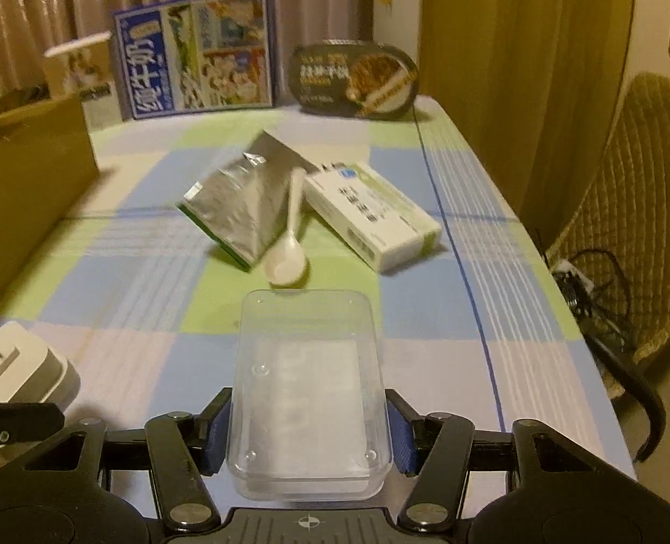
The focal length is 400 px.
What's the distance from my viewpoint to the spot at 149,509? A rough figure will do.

Close to 156 mm.

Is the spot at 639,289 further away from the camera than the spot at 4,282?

Yes

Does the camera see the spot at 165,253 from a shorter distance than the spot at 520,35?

Yes

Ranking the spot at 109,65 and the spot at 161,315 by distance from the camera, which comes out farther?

The spot at 109,65 is further away.

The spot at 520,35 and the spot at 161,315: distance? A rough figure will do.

Close to 801 mm.

